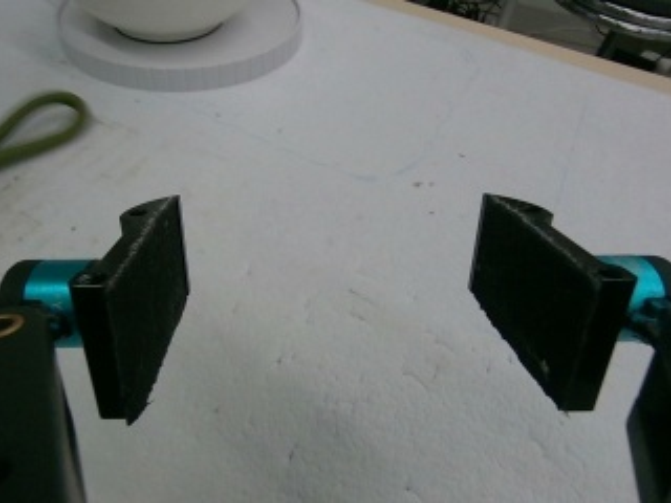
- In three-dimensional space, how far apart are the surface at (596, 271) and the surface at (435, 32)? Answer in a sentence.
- The Euclidean distance from the surface at (596, 271) to the surface at (435, 32) measures 0.314 metres.
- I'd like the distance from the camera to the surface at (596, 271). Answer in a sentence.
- The z-distance from the camera to the surface at (596, 271) is 0.082 metres.
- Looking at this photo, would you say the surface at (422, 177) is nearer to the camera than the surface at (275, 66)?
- Yes
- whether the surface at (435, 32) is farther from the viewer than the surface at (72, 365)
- Yes
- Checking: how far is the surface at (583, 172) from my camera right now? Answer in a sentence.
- Relative to the camera, the surface at (583, 172) sits at a depth of 0.250 metres.
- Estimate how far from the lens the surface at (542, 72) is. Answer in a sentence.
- Looking through the camera, the surface at (542, 72) is about 0.318 metres away.
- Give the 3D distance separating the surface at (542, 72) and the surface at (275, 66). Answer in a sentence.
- The estimated distance from the surface at (275, 66) to the surface at (542, 72) is 0.178 metres.
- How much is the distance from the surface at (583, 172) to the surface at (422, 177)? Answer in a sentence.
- The segment joining the surface at (583, 172) and the surface at (422, 177) has a length of 0.087 metres.
